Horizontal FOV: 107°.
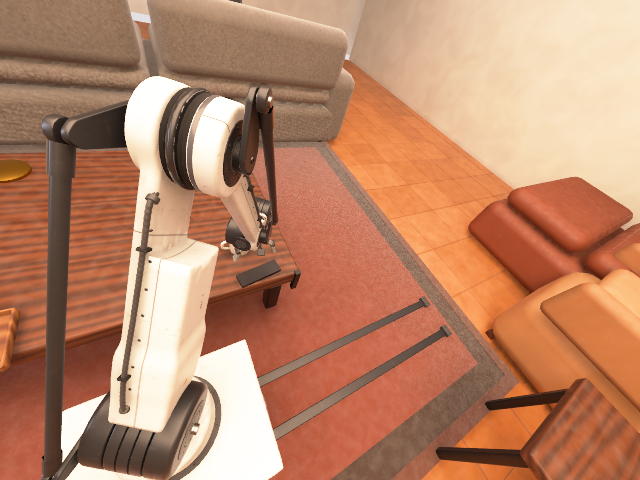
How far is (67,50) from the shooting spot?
1.424 m

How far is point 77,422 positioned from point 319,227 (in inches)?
61.56

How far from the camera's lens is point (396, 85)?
15.580 feet

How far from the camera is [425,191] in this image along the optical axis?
274.0cm

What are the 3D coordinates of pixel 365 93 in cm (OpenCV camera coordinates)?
(84.8, -273.1, 443.5)

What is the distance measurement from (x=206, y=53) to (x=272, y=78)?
52.4cm

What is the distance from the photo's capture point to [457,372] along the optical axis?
4.684 ft

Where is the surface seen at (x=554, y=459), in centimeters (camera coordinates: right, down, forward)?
(74.7, 70.0, 75.8)

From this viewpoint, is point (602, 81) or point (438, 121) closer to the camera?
point (602, 81)

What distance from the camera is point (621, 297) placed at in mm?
1326

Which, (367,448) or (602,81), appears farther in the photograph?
(602,81)

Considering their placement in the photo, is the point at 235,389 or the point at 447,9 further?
the point at 447,9

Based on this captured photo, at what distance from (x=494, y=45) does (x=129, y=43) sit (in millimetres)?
4271

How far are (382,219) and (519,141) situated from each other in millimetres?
2680

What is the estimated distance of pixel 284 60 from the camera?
1.965 m

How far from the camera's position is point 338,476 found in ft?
3.308

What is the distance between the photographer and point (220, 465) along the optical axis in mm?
504

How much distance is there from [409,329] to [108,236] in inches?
64.77

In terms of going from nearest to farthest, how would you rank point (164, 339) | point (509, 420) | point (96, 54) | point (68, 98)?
1. point (164, 339)
2. point (509, 420)
3. point (96, 54)
4. point (68, 98)

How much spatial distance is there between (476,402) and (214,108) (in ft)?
5.975

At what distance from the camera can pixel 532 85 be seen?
3.028 metres

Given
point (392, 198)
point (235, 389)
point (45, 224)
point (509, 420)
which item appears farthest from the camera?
point (392, 198)

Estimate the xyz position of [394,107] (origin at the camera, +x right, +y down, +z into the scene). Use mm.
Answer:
(1363, -2424, 4354)
